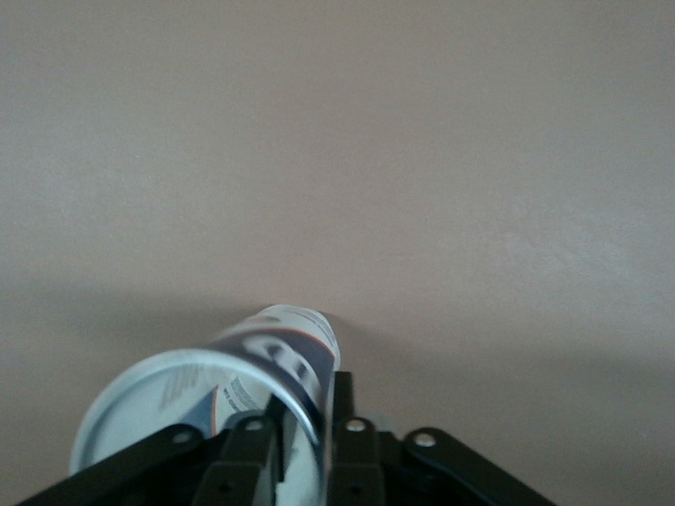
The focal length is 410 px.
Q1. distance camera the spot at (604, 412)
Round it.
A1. 32 cm

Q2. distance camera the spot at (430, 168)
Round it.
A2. 33 cm

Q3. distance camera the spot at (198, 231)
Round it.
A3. 33 cm

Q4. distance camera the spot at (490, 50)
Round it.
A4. 33 cm

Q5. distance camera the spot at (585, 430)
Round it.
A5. 32 cm

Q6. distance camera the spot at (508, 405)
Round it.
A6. 32 cm

